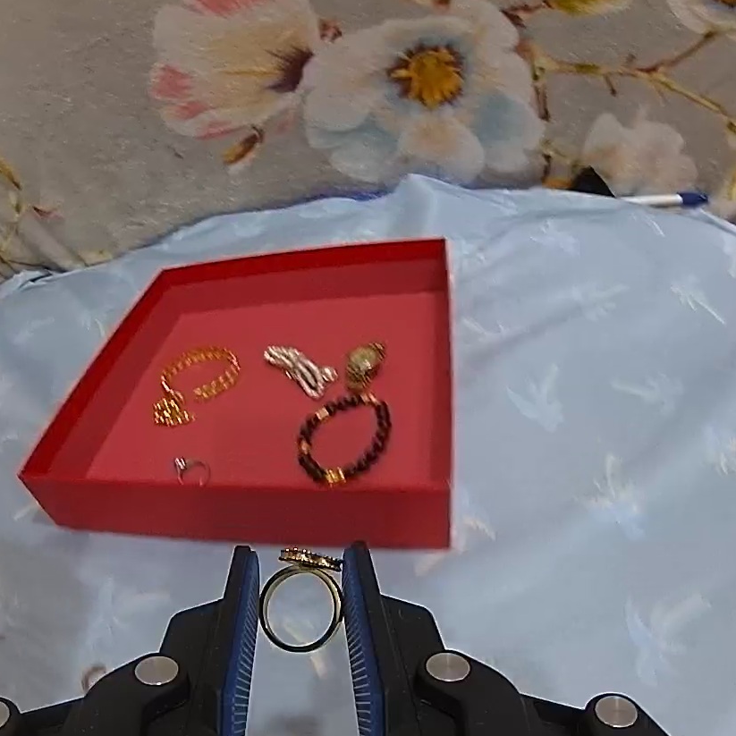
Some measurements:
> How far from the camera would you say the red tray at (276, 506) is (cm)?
25.8
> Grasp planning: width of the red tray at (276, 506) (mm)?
251
